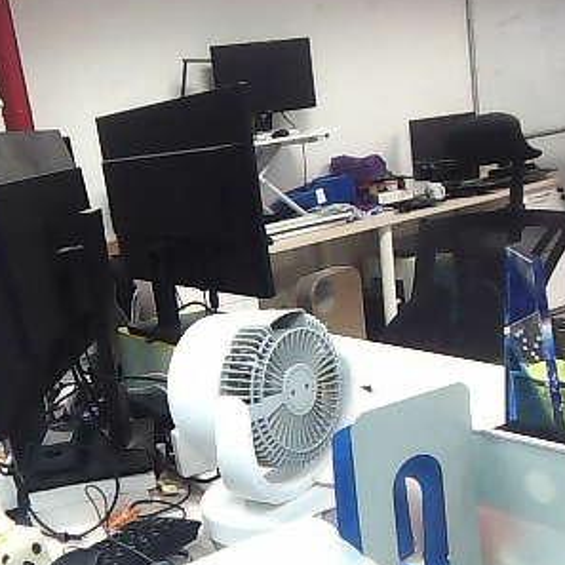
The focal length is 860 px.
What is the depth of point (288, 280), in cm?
374.7
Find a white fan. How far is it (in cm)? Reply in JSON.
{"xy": [259, 392], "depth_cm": 102.0}
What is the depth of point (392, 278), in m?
3.83
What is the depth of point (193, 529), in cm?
110.3
